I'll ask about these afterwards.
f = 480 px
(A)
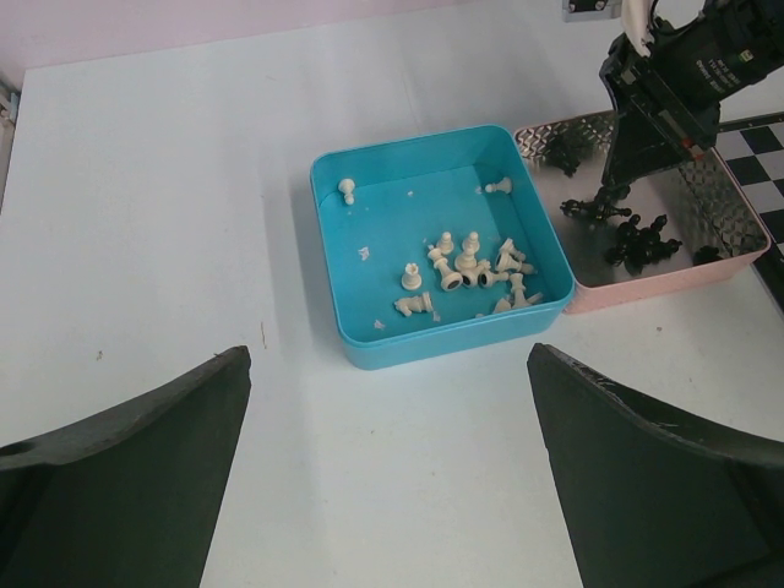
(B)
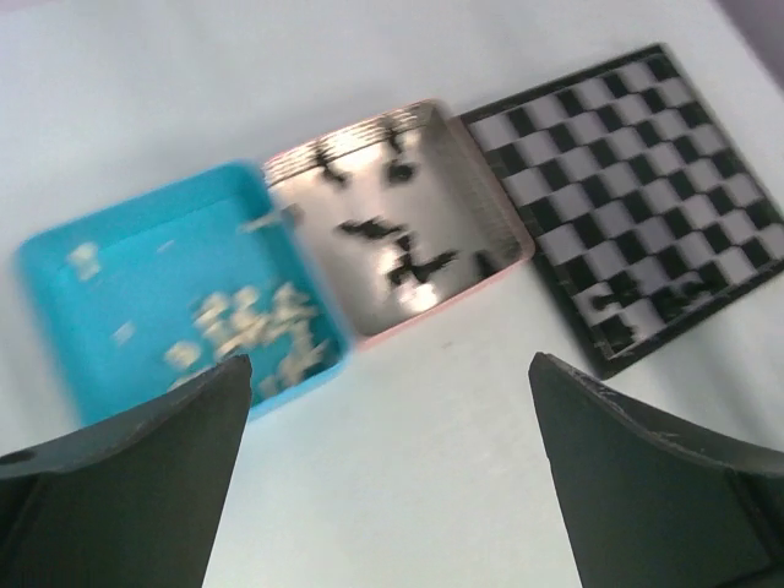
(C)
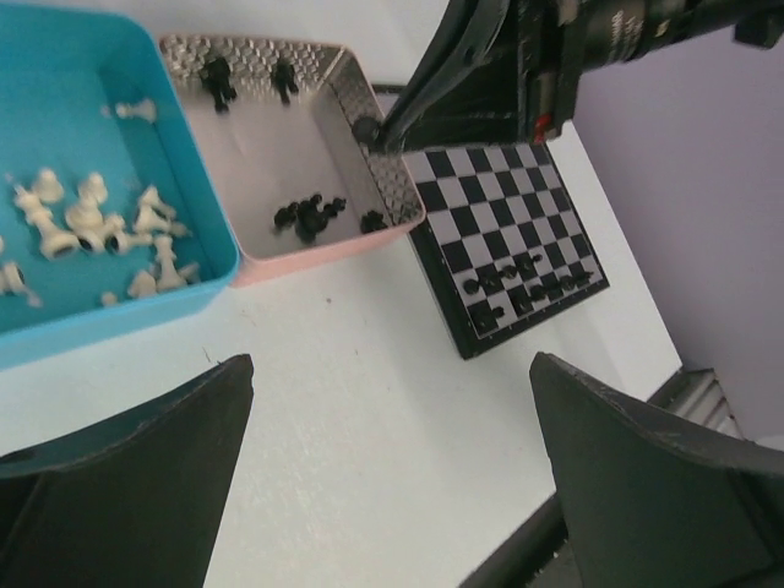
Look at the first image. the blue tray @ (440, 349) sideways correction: 0.038 meters right
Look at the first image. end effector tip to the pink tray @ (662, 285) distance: 0.328 meters
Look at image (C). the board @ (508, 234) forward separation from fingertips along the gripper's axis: 0.302 meters
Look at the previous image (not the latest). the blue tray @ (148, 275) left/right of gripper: Left
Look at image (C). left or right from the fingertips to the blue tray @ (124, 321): Left
